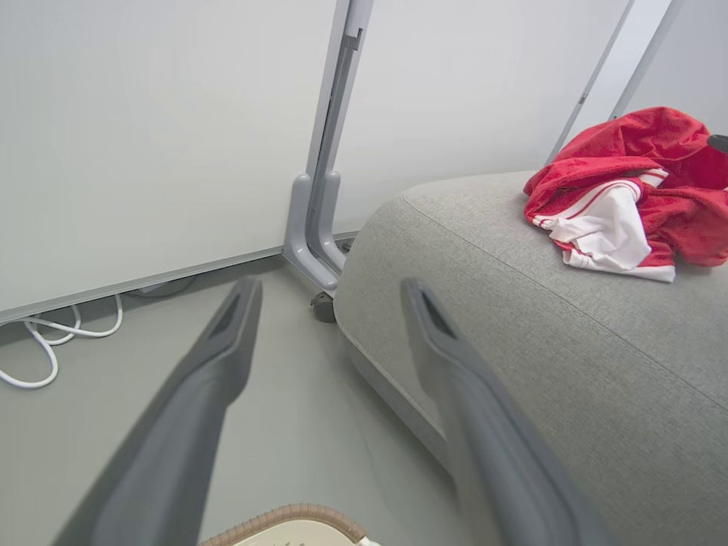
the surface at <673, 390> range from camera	0.296 metres
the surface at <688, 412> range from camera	0.287 metres
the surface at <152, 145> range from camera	0.494 metres
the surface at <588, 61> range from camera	1.185 metres
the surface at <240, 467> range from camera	0.481 metres
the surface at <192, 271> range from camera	0.666 metres
